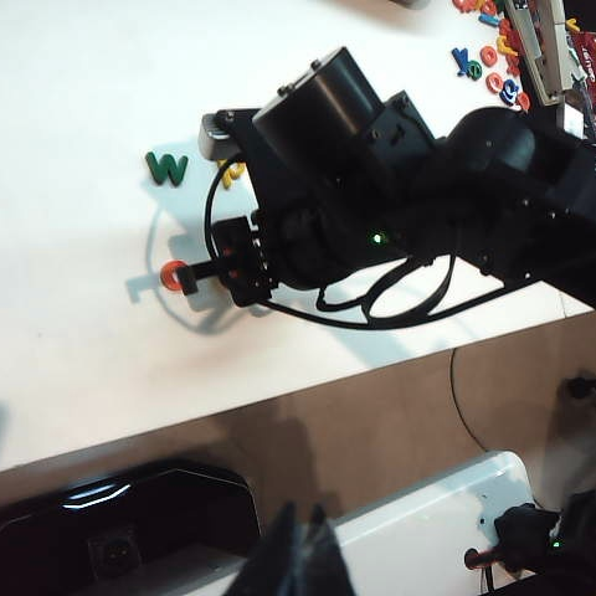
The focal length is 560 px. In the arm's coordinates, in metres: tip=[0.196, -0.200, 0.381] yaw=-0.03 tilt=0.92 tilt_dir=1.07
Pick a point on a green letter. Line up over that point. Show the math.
Green letter: pixel (168, 165)
Spot straight below the gripper: (67, 470)
Gap right in the image ≈ 0.034 m
Gap up in the image ≈ 0.235 m
Image right, in the arm's axes = (cos(yaw), sin(yaw)) = (cos(-0.03), sin(-0.03)) = (1.000, -0.030)
Image up, in the arm's axes = (-sin(yaw), cos(yaw)) = (0.030, 1.000)
Move = gap right × image right + gap up × image up = 0.034 × (1.000, -0.030) + 0.235 × (0.030, 1.000) = (0.041, 0.234) m
Target = tip + move = (0.196, -0.200) + (0.041, 0.234) = (0.237, 0.034) m
Length of the move = √(0.041² + 0.234²) = 0.238 m
Already lined up (within 0.02 m)? 0.238 ≥ 0.02, so no
